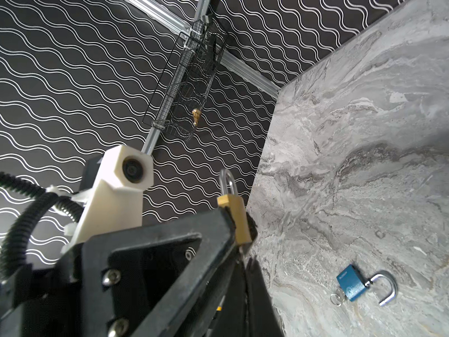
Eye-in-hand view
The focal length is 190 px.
For the TCP to reach the brass padlock at [230, 200], what translation is needed in the TCP frame?
7 mm to the left, 27 mm up, 18 mm forward.
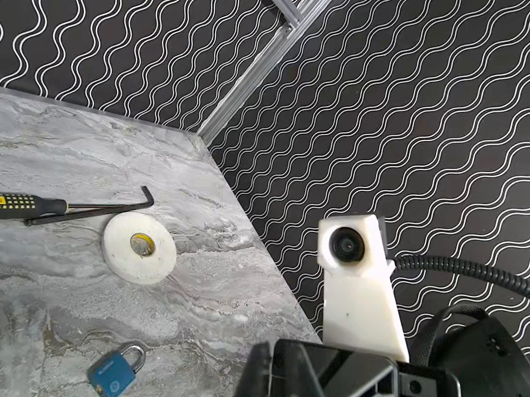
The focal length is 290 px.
For the TCP to reach the blue padlock, what translation is needed in the TCP frame?
186 mm to the left, 225 mm down, 144 mm forward.
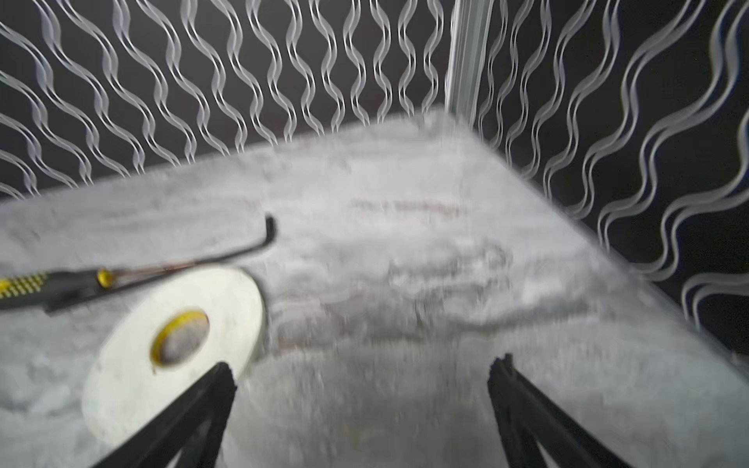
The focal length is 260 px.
For the TCP to reach the white tape roll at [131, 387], what translation is needed in the TCP frame?
150 mm to the left, 78 mm down, 49 mm forward.
